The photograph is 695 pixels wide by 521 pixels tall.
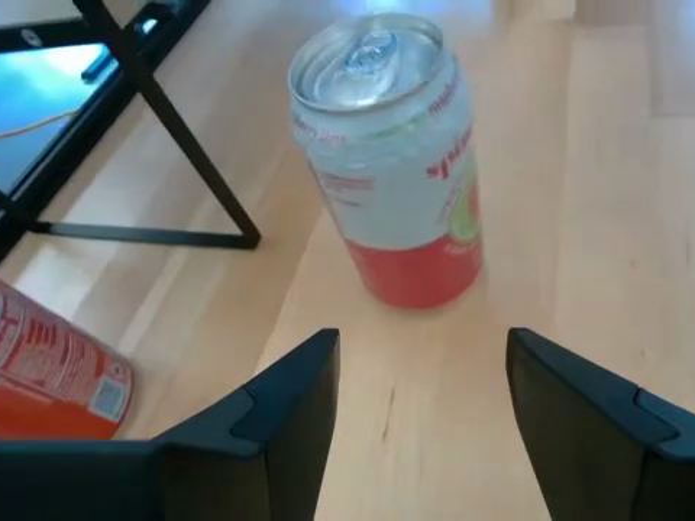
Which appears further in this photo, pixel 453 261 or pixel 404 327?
pixel 404 327

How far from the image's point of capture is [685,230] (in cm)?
21.5

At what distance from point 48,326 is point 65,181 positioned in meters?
0.24

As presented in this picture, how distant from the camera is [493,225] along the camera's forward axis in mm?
250

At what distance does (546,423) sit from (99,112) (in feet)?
1.45

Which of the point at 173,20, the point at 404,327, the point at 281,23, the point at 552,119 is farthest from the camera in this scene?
the point at 173,20

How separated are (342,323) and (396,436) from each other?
64 millimetres

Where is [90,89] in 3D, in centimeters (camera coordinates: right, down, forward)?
(-23.3, -15.6, 44.1)

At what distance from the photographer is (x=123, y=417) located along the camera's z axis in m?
0.23

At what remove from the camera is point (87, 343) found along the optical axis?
0.22m

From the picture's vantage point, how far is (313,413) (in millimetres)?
79

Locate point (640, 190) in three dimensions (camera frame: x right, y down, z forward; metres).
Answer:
(0.154, -0.037, 0.235)

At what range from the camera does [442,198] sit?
0.543 feet

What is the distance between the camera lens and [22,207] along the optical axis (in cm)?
36.0

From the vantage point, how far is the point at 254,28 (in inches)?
18.27

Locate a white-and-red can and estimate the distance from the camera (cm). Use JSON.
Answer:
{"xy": [396, 159], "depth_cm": 14.8}

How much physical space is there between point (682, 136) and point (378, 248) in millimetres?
194

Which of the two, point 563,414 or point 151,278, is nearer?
point 563,414
